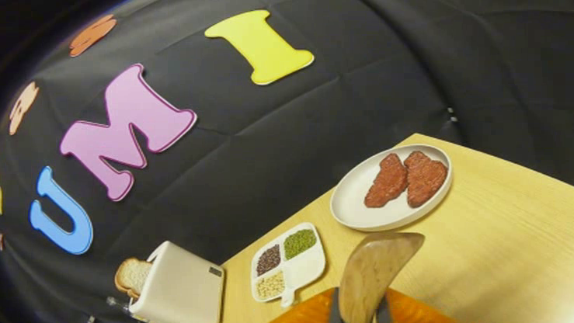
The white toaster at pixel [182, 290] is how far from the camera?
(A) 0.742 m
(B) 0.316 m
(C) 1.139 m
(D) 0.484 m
B

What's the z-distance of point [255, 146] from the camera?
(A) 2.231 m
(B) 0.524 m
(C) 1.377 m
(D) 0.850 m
B

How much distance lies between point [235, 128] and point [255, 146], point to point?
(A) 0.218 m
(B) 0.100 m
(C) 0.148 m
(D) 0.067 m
D

